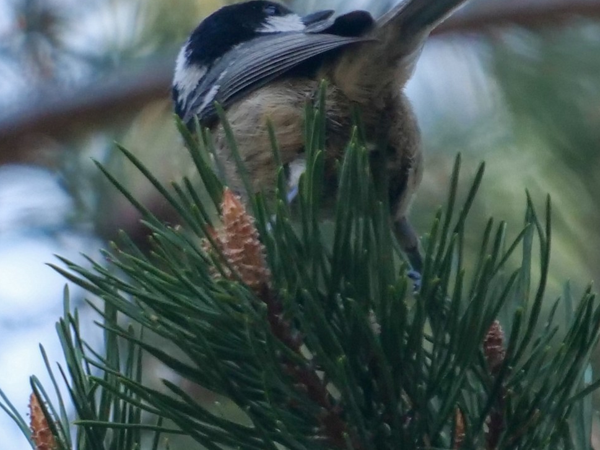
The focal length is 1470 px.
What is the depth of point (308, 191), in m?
0.28
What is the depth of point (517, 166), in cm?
47.7
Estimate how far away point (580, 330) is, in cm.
27.9
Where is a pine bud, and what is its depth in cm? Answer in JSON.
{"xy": [241, 244], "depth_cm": 28.6}
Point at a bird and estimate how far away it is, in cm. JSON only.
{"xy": [293, 75], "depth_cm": 39.2}
